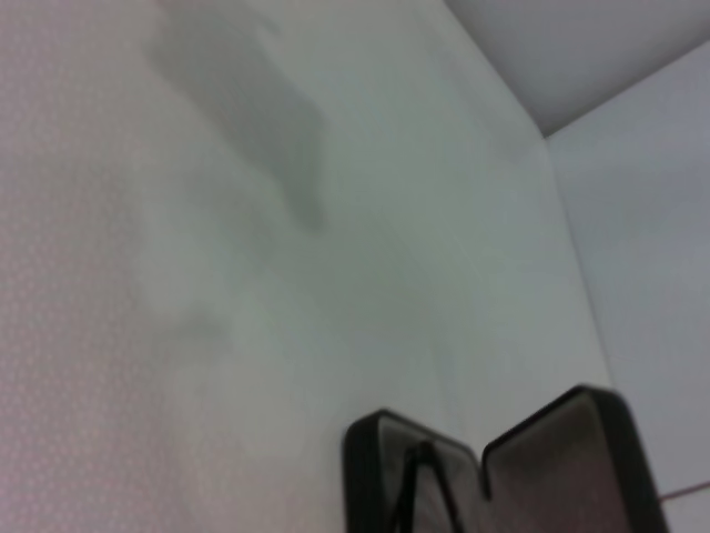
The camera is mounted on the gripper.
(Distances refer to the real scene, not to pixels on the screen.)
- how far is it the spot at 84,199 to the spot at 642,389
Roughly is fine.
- Measured point to point, the spot at 84,199 and the spot at 642,389 are 43 centimeters apart.
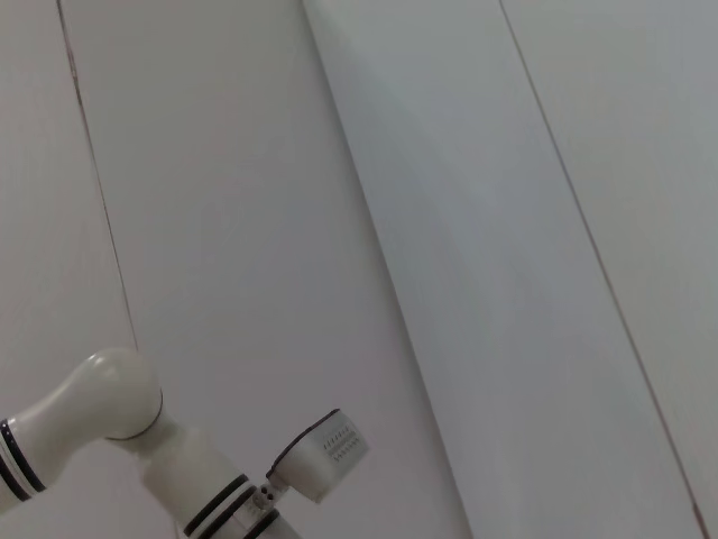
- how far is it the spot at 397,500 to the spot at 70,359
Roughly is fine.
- Measured point to point, the spot at 397,500 and the spot at 70,359 are 46 centimeters apart.
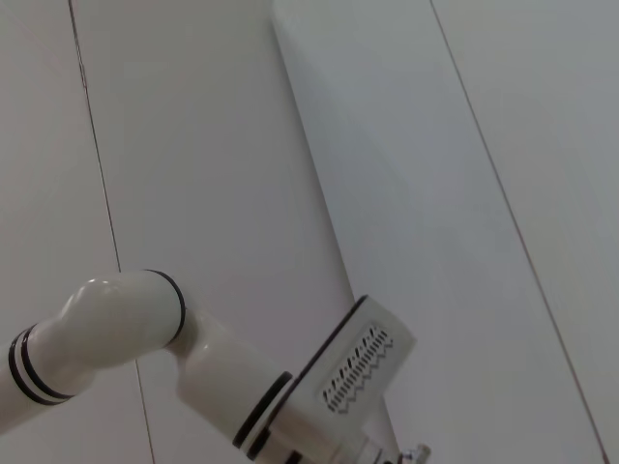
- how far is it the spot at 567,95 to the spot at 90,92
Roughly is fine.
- Measured point to point, the spot at 567,95 and the spot at 90,92 are 73 centimeters apart.
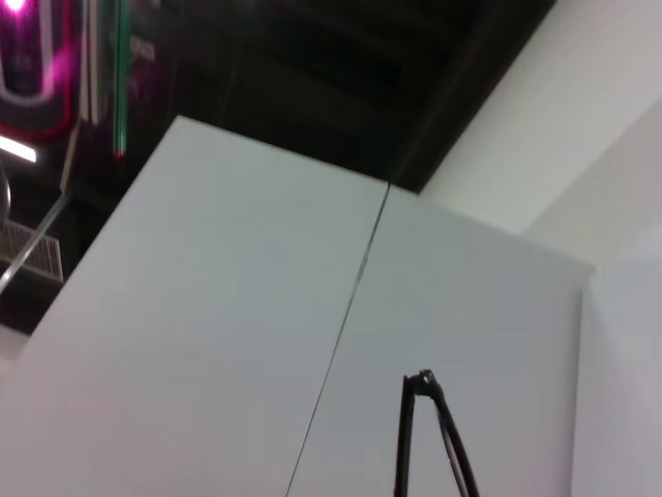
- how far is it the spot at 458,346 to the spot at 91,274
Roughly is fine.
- Measured point to point, the spot at 458,346 and the spot at 91,274 are 54 centimeters apart.
